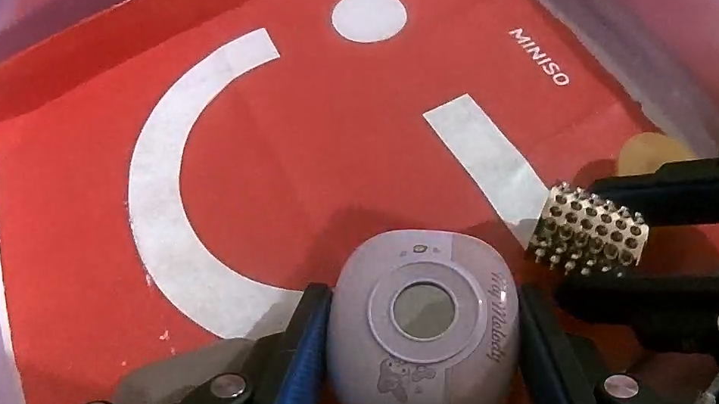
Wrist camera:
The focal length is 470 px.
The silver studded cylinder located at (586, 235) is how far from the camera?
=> The camera is 12.0 cm from the silver studded cylinder located at (586, 235).
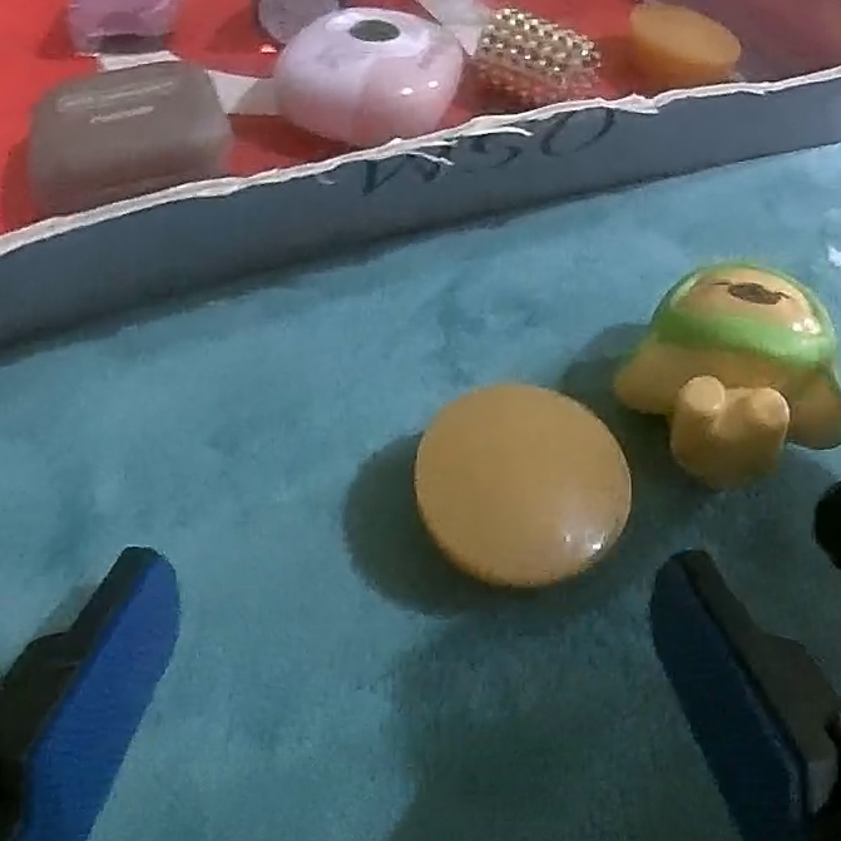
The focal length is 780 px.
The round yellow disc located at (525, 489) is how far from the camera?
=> The camera is 12.7 cm from the round yellow disc located at (525, 489).
